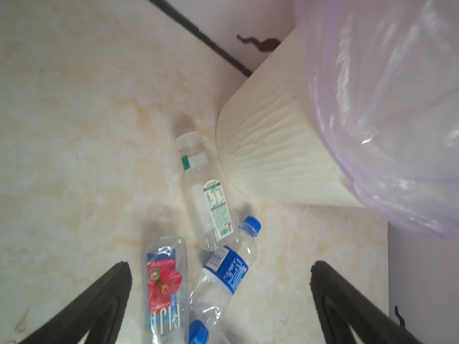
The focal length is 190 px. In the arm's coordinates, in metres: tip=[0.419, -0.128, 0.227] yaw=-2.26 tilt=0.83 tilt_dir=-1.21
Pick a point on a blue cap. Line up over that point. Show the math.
Blue cap: pixel (197, 328)
Spot straight below the gripper: (145, 234)
Gap right in the picture ≈ 0.073 m
Gap up in the picture ≈ -0.116 m
Picture right, in the arm's axes = (cos(yaw), sin(yaw)) = (cos(-2.26), sin(-2.26)) = (-0.636, -0.772)
Picture up, in the arm's axes = (-sin(yaw), cos(yaw)) = (0.772, -0.636)
Move = gap right · picture right + gap up · picture up = 0.073 · (-0.636, -0.772) + (-0.116) · (0.772, -0.636) = (-0.136, 0.017) m
Target = tip + move = (0.419, -0.128) + (-0.136, 0.017) = (0.283, -0.111) m
Length of the move = √((-0.136)² + 0.017²) = 0.137 m
Lined up before the move (within 0.02 m)? 0.137 ≥ 0.02, so no
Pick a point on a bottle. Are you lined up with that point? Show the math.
Bottle: pixel (203, 188)
Spot straight below the gripper: (145, 234)
Gap right in the picture ≈ 0.063 m
Gap up in the picture ≈ 0.059 m
Picture right, in the arm's axes = (cos(yaw), sin(yaw)) = (cos(-2.26), sin(-2.26)) = (-0.636, -0.772)
Picture up, in the arm's axes = (-sin(yaw), cos(yaw)) = (0.772, -0.636)
Move = gap right · picture right + gap up · picture up = 0.063 · (-0.636, -0.772) + 0.059 · (0.772, -0.636) = (0.005, -0.086) m
Target = tip + move = (0.419, -0.128) + (0.005, -0.086) = (0.424, -0.214) m
Length of the move = √(0.005² + (-0.086)²) = 0.086 m
Lined up (within 0.02 m)? 0.086 ≥ 0.02, so no
